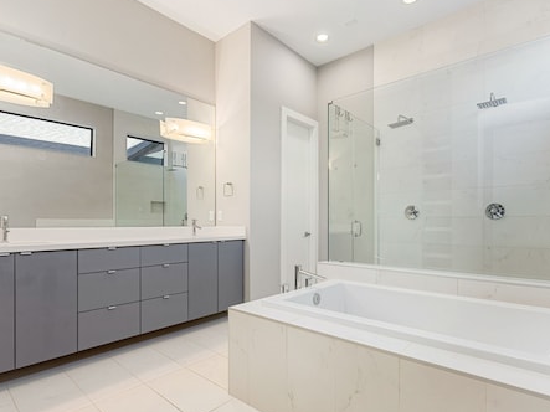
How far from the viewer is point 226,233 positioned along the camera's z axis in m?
3.01

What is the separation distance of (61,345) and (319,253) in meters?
2.51

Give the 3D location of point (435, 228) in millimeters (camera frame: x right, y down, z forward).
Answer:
(1451, 214, 2530)

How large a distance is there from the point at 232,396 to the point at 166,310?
1029mm

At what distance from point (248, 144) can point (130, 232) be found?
1313 millimetres

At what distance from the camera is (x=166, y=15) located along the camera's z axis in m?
2.91

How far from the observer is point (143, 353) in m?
2.13

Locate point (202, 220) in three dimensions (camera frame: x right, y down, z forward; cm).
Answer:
(-73, 16, 311)

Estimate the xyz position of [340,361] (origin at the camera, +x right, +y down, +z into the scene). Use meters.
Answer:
(0.26, 0.62, 1.10)

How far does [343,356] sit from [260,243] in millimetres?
1907

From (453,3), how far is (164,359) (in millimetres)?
3672

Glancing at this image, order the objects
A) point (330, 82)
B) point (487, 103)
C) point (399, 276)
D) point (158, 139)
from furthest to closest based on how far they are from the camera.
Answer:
point (330, 82), point (158, 139), point (487, 103), point (399, 276)

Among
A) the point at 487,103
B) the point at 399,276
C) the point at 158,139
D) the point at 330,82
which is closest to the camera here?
the point at 399,276

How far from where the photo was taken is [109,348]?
2.21m

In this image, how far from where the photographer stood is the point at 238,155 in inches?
118

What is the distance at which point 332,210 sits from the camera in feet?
9.86

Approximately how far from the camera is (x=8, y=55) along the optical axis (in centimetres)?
211

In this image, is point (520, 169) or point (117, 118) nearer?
point (520, 169)

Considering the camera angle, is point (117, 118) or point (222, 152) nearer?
point (117, 118)

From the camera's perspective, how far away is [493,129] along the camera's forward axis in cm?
232

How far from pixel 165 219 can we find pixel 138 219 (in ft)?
0.82

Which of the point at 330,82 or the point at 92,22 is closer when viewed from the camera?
the point at 92,22

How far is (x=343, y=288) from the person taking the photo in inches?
80.7
